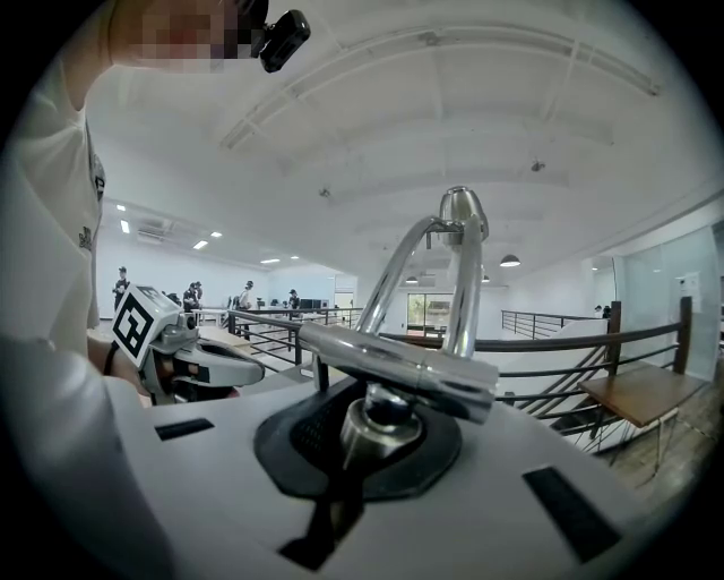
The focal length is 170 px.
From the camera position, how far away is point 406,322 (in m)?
8.782

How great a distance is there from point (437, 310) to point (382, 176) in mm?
7365

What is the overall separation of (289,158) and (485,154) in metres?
3.502

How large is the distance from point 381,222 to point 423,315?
18.648 ft

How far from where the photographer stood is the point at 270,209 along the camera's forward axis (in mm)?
3369

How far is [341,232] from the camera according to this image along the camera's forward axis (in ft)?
16.787

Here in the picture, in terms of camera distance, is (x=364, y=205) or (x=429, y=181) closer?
(x=429, y=181)

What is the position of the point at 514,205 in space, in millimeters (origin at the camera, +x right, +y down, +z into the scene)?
(3757, -2066, 3192)

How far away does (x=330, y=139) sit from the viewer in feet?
7.266

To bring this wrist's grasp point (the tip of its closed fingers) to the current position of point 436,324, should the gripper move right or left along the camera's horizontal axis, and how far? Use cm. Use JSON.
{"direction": "right", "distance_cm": 387.7}

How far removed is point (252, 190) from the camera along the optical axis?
2.830m

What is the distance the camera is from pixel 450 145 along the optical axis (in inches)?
85.51

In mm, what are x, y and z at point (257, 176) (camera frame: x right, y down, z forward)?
(-2014, -2129, 2592)

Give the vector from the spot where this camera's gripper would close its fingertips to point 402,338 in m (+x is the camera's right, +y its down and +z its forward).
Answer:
(0.294, 0.317, 1.118)

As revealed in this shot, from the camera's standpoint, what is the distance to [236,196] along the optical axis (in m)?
2.776

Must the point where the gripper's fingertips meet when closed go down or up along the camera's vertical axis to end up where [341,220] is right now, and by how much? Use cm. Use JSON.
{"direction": "up", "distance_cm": 202.0}

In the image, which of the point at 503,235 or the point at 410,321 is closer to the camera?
the point at 503,235

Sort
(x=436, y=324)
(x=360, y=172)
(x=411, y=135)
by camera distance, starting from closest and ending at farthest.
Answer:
(x=411, y=135) < (x=360, y=172) < (x=436, y=324)

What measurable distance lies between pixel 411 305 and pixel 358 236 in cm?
498.0

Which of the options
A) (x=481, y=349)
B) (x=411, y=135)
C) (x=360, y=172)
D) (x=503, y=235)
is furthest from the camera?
(x=503, y=235)

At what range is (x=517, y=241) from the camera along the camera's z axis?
4688 millimetres

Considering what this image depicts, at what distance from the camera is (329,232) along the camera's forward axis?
15.952 ft

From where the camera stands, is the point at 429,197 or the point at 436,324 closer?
the point at 429,197

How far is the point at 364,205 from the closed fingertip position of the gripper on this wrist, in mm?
4683

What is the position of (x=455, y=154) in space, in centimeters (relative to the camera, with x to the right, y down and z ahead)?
(162.3, -236.6, 235.1)

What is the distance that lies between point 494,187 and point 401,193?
7.012 ft

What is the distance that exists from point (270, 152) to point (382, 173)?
2150 millimetres
